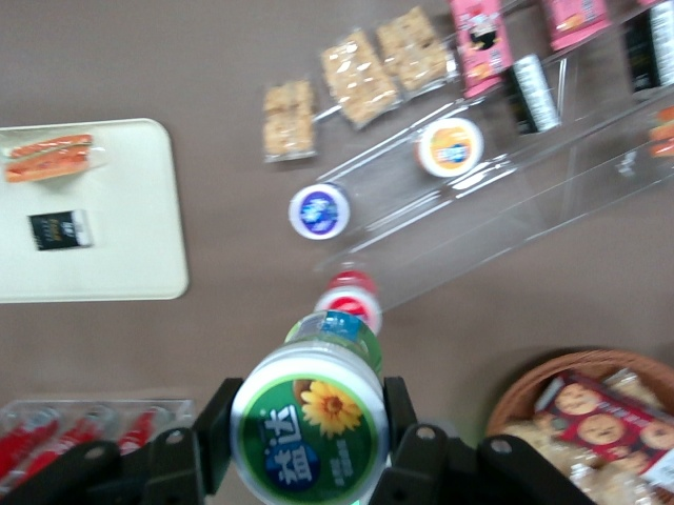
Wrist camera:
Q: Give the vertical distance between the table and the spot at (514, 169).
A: Its height is 0.0 cm.
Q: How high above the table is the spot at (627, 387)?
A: Its height is 4.5 cm.
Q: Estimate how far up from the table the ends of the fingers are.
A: I'd estimate 43.7 cm.
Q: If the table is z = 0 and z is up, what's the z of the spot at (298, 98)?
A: It's 3.3 cm up.
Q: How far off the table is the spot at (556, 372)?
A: Its height is 4.1 cm.
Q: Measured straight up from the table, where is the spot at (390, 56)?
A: It's 3.6 cm up.
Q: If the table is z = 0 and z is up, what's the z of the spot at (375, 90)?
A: Its height is 4.9 cm.
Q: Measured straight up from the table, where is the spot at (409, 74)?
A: It's 5.5 cm up.
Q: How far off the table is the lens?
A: The camera is at 57.6 cm.
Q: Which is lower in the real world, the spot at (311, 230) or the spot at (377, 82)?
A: It's the spot at (377, 82).
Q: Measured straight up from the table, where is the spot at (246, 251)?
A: It's 0.0 cm up.
